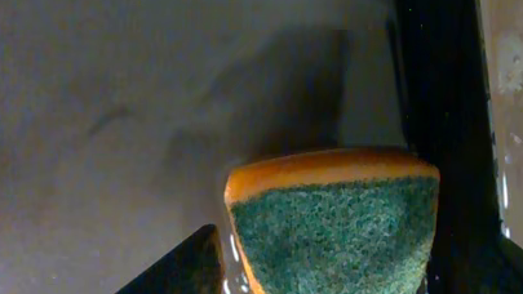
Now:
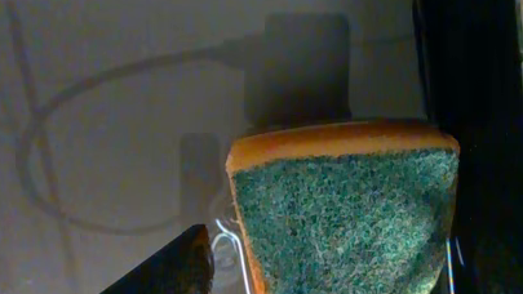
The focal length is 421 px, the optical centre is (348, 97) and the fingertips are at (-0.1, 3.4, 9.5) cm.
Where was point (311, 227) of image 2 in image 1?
[304, 250]
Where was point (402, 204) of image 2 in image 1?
[386, 228]
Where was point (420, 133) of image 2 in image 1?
[403, 162]
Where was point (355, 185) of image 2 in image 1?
[343, 211]
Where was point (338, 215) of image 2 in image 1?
[329, 239]
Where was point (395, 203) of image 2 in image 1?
[380, 227]
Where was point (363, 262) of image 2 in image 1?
[351, 282]
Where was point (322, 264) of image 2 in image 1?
[314, 283]
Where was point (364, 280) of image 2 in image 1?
out of view
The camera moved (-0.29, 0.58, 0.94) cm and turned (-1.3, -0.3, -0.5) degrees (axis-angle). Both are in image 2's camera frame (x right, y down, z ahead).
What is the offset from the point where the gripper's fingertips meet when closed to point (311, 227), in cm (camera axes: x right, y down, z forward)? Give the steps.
Match in image 1: (304, 250)
Lens distortion: small
With the camera's turn undone = (304, 250) rotated by (1.3, 0.3, 0.5) degrees = (305, 239)
Shift in y = 239 − 227 = 12 px
Pixels from centre = 239 − 97 = 142 px
Depth = (focal length × move down − pixels from centre × move ahead) ÷ shift = (421 × 0.58 − 142 × 0.94) ÷ 12 = (244.18 − 133.48) ÷ 12 = 110.7 ÷ 12 = 9.2 cm
Right of the camera = (x − centre x) × depth ÷ focal length = (311 − 348) × 9.2 ÷ 421 = -0.8 cm
Down from the camera = (y − centre y) × depth ÷ focal length = (227 − 97) × 9.2 ÷ 421 = 2.8 cm
Offset = (right, down, depth) − fingertips = (-0.8, 2.8, 9.2) − (-0.1, 3.4, 9.5) = (-0.7, -0.6, -0.3) cm
Would closing now pinch that exact spot? yes
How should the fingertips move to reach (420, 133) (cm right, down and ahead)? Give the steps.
Match in image 1: (403, 162)
Lens distortion: small
With the camera's turn undone = (403, 162) rotated by (1.3, 0.3, 0.5) degrees = (405, 153)
Shift in y = 153 − 133 = 20 px
Pixels from centre = 153 − 97 = 56 px
Depth = (focal length × move down − pixels from centre × move ahead) ÷ shift = (421 × 0.58 − 56 × 0.94) ÷ 20 = (244.18 − 52.64) ÷ 20 = 191.54 ÷ 20 = 9.6 cm
Right of the camera = (x − centre x) × depth ÷ focal length = (420 − 348) × 9.6 ÷ 421 = 1.6 cm
Down from the camera = (y − centre y) × depth ÷ focal length = (133 − 97) × 9.6 ÷ 421 = 0.8 cm
Offset = (right, down, depth) − fingertips = (1.6, 0.8, 9.6) − (-0.1, 3.4, 9.5) = (1.7, -2.6, 0.1) cm
Would closing now pinch that exact spot? no
